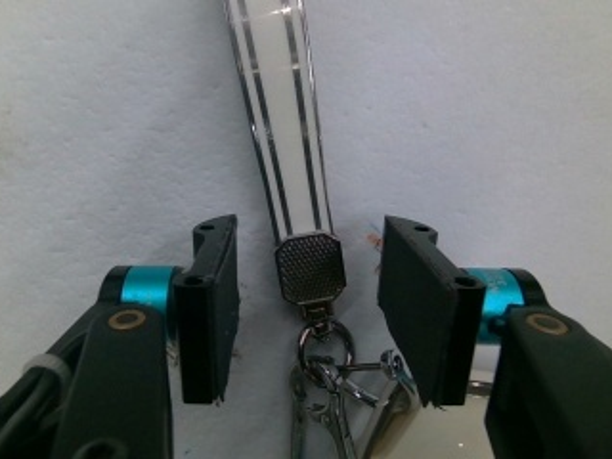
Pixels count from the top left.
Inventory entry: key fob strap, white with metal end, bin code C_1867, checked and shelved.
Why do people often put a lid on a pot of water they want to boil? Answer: A lid traps heat and steam, so the water boils faster.
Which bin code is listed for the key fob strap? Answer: C_1867
Give me the depth of the point at (x=37, y=190). (Unit: millimetres) Format: JSON Answer: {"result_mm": 104}
How far does the camera sit from the metal clasp at (x=308, y=268) (millimetres)? Format: JSON Answer: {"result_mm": 103}
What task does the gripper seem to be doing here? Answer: It seems to be lining up to grasp the strap-like item between its open jaws.
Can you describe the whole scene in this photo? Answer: Two black gripper jaws with bright blue fittings stand open on either side of a strap-like item lying on a pale surface. The item is white with dark, shiny stripes and ends in a textured dark metal piece. Below it hang a metal ring and several shiny metal parts.
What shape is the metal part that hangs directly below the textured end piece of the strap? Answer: A round ring
Give me the direct distance from the point at (x=431, y=320) to the metal clasp at (x=308, y=268). (Unit: millimetres) Format: JSON Answer: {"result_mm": 36}
